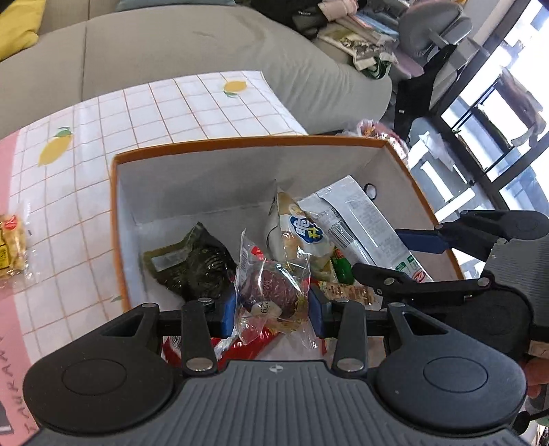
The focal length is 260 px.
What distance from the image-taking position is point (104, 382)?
0.04 m

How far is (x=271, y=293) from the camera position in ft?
0.43

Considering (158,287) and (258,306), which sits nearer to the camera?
(258,306)

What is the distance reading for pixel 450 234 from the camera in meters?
0.16

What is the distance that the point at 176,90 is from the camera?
0.38m

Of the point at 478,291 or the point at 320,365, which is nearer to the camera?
the point at 320,365

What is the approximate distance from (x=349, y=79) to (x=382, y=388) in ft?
2.82

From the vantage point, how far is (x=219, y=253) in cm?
21.9

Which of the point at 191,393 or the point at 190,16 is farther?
the point at 190,16

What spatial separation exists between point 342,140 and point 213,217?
0.543 ft

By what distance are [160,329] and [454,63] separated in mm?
1292

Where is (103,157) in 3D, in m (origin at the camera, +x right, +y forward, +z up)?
(-0.233, 0.280, 0.098)

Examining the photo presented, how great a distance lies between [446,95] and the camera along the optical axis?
150.7 cm

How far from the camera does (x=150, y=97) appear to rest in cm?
35.6

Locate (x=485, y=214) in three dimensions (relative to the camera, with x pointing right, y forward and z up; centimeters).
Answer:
(15.7, 14.4, 1.1)

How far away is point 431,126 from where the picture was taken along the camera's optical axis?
1667mm

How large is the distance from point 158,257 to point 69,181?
0.18 metres

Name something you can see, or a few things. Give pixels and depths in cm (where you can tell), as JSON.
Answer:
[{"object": "orange-rimmed storage box", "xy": [240, 141], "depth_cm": 20.2}, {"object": "yellow wrapped snack", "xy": [10, 245]}, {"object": "clear-wrapped dark round snack", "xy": [275, 292]}]
